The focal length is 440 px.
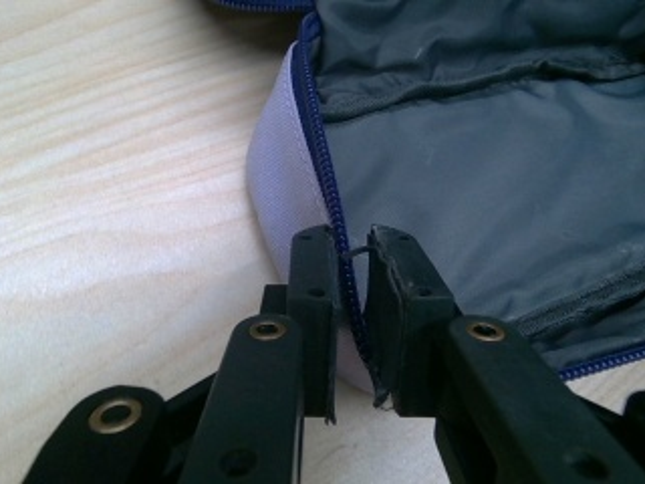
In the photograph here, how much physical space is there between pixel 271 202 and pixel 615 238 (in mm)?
132

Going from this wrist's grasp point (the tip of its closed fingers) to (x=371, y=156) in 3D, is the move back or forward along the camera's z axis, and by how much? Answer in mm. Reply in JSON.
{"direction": "forward", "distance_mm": 48}

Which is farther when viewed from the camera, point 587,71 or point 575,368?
point 587,71

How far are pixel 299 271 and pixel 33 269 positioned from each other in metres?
0.09

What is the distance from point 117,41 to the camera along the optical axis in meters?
0.16

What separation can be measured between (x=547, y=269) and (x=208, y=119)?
128mm

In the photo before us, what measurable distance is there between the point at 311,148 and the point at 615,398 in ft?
0.39

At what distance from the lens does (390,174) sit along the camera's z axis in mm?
159

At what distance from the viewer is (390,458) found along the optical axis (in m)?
0.12

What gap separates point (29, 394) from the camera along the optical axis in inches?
4.19

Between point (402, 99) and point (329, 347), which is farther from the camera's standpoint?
point (402, 99)

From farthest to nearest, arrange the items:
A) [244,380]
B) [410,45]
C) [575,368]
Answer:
[410,45] > [575,368] > [244,380]

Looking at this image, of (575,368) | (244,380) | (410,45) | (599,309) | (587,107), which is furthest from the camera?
(587,107)

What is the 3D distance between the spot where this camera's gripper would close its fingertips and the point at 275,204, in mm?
26

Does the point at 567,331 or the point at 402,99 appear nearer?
the point at 567,331

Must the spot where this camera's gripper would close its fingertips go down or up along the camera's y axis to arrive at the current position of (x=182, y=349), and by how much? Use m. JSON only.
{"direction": "down", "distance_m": 0.022}

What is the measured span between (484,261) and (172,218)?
102 mm

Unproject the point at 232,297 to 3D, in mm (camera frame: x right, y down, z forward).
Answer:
(-27, 16, 129)

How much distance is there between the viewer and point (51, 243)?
0.12 m

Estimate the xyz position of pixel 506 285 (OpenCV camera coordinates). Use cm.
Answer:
(6.0, 1.4, 14.3)

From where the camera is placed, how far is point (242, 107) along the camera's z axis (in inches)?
6.34

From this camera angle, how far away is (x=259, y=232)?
14.0 cm

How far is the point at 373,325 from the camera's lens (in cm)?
9.1

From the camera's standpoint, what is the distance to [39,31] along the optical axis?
0.16 meters

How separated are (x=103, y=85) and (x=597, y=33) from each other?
21.0cm

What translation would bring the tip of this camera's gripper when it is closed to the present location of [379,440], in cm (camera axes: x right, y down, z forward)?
(0.9, 4.7, 0.7)

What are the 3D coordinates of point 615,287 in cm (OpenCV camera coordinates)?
(10.0, 1.5, 15.0)
